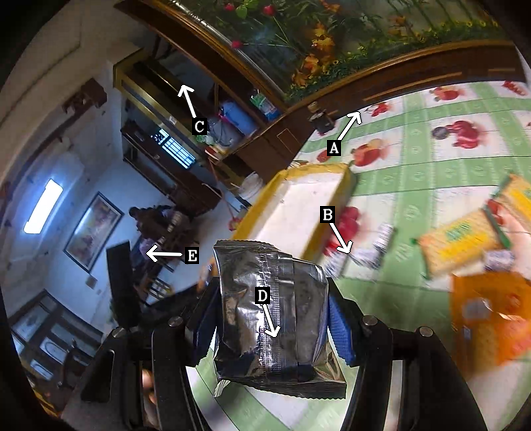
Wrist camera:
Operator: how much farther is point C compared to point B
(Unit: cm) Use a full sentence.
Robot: The depth gap between point B and the farther point C is 150.1 centimetres.
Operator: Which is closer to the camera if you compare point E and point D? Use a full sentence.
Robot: Looking at point E and point D, what sits nearer the lens is point D.
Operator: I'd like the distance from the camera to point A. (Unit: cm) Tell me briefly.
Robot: The camera depth at point A is 48.8 centimetres.
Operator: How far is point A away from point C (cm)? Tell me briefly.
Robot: From point A to point C it is 219.2 centimetres.
